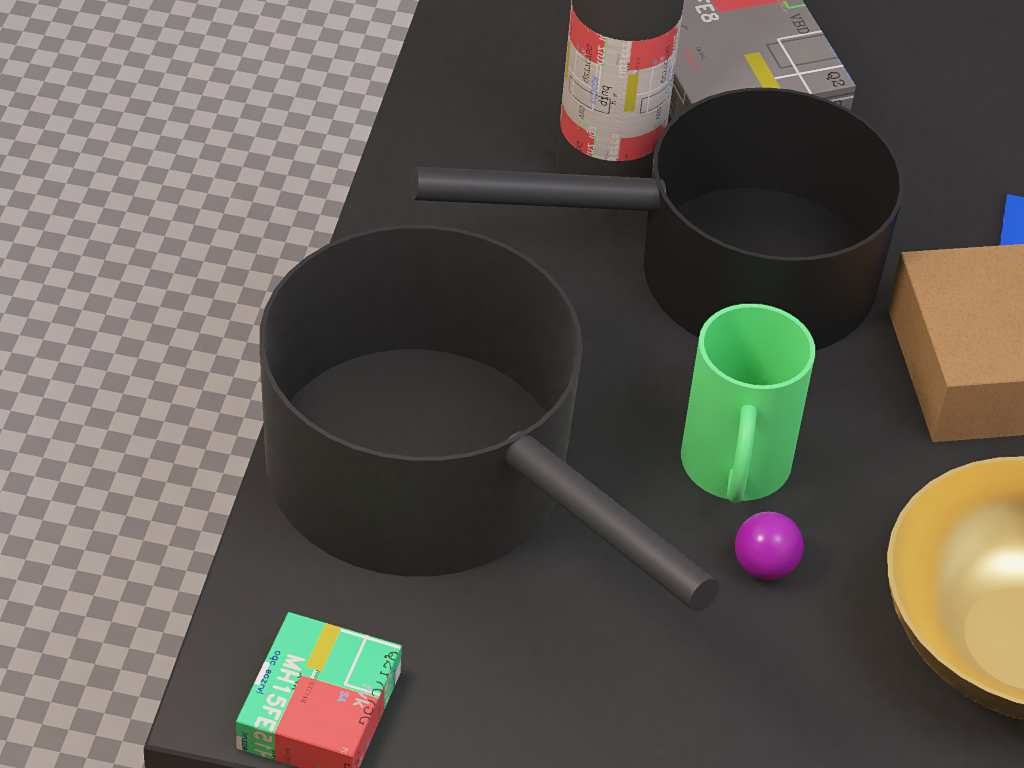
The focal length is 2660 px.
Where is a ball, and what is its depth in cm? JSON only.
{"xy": [769, 545], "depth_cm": 165.0}
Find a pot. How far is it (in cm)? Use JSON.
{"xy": [743, 198], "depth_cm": 190.8}
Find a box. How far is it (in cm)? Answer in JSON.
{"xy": [318, 695], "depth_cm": 156.5}
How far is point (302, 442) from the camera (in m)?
1.61
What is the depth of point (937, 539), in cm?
167.2
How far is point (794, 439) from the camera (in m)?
1.71
